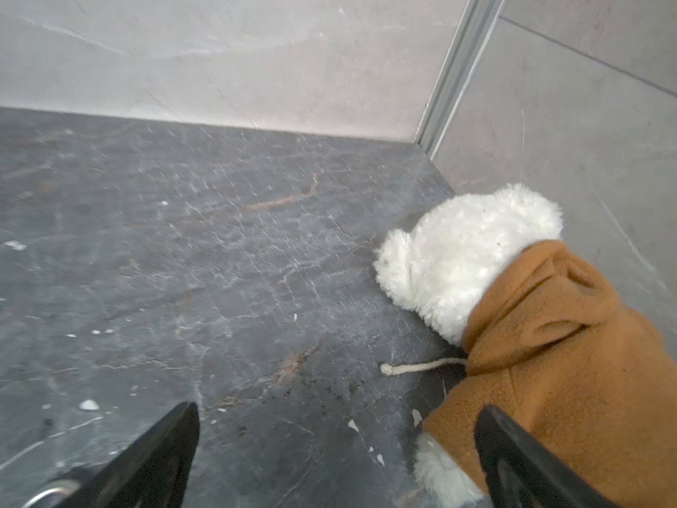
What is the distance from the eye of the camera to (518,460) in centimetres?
7.3

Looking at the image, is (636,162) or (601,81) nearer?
(636,162)

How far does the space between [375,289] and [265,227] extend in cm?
12.6

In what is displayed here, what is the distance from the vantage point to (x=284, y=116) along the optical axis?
0.451 meters

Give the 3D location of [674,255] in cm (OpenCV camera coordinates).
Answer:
(29.5, 0.1, 25.0)

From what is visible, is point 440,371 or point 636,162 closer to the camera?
point 440,371

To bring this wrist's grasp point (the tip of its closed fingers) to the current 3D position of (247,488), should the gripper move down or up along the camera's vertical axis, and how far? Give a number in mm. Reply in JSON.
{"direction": "down", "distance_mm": 73}

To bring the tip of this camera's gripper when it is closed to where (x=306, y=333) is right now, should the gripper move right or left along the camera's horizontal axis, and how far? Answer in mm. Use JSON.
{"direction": "left", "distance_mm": 25}

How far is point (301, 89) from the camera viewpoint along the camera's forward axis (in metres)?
0.431

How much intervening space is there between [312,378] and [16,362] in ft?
0.603

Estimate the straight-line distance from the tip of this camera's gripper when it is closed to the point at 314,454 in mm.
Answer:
107

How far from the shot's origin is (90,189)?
278 millimetres

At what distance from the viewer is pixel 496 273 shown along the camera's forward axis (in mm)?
196

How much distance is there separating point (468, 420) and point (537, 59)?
410mm

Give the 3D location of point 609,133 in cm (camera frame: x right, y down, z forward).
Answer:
(27.7, -11.4, 29.1)

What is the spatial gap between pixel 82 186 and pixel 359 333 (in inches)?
11.72

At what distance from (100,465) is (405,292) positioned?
0.706 ft

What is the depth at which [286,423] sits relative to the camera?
7.26 inches

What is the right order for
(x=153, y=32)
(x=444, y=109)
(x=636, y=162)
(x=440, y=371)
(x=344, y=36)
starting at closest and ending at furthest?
(x=440, y=371), (x=636, y=162), (x=153, y=32), (x=344, y=36), (x=444, y=109)

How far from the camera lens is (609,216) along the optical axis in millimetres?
293

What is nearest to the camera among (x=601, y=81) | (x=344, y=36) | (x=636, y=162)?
(x=636, y=162)

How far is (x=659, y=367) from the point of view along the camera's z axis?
0.494 ft

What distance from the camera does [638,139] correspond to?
0.885 ft

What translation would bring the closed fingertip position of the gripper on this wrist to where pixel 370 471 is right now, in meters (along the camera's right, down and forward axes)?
(0.021, 0.077, 0.082)

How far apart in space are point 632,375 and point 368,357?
15.2 cm

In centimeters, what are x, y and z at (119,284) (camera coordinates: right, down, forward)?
(-17.0, 2.3, 22.1)

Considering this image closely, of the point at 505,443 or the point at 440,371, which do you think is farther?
the point at 440,371
